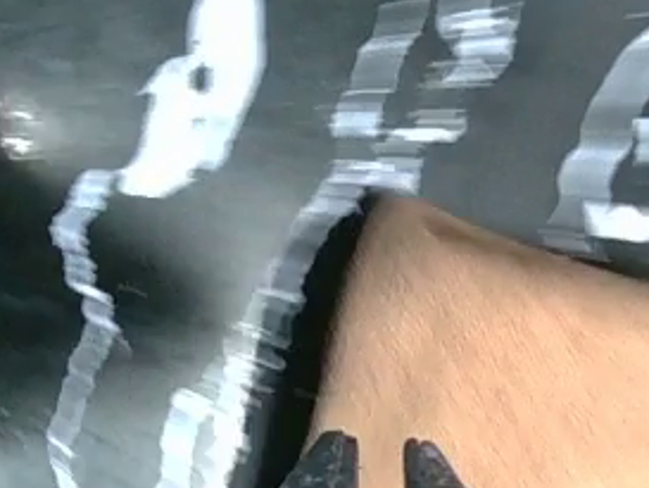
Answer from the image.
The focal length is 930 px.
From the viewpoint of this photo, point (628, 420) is 221 millimetres away.
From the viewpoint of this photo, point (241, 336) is 169 millimetres away.
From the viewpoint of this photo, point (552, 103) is 191 millimetres away.
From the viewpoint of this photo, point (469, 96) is 180 millimetres away.
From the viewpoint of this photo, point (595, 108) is 197 millimetres away.
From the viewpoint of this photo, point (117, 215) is 152 millimetres away.
